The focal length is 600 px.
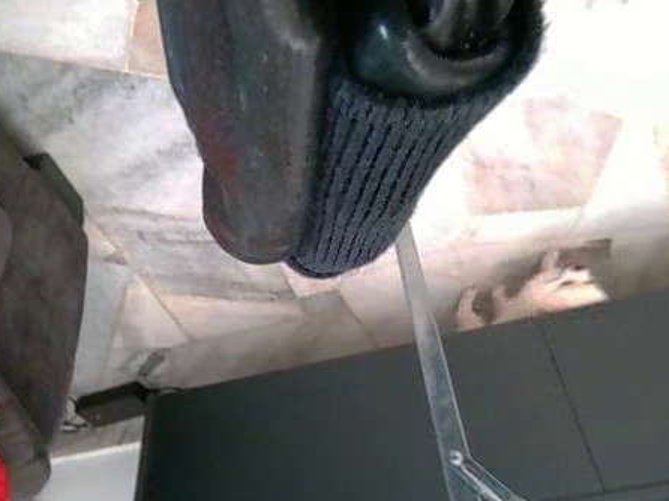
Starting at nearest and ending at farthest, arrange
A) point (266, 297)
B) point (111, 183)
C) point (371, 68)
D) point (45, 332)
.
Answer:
point (371, 68)
point (45, 332)
point (111, 183)
point (266, 297)

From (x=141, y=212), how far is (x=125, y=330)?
0.329 meters

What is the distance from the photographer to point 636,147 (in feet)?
3.339

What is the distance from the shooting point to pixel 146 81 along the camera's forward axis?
2.772 feet

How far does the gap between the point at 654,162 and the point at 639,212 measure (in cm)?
11.1

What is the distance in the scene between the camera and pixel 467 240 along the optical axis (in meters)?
1.128

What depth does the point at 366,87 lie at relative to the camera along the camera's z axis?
0.081 m

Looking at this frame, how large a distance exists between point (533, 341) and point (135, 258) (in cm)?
69.5

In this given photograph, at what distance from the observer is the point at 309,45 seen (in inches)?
3.04

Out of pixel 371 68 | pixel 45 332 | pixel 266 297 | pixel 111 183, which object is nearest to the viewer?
pixel 371 68

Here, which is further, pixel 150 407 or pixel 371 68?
pixel 150 407

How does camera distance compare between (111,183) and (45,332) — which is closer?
(45,332)

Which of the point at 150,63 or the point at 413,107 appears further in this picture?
the point at 150,63

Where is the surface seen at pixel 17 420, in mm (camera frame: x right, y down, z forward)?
(-356, 191, 638)

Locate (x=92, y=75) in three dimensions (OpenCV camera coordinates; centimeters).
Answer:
(-34.1, -24.5, 83.1)

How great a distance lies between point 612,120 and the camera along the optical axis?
977 mm

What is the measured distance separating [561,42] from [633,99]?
0.560 ft

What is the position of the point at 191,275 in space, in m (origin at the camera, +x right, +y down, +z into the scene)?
(-0.272, 0.046, 1.117)

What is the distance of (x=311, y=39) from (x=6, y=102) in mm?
917

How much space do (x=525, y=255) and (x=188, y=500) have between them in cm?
75.4

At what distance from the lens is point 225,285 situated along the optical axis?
45.10 inches

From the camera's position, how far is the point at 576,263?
3.945 ft

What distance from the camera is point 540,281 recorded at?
1122mm
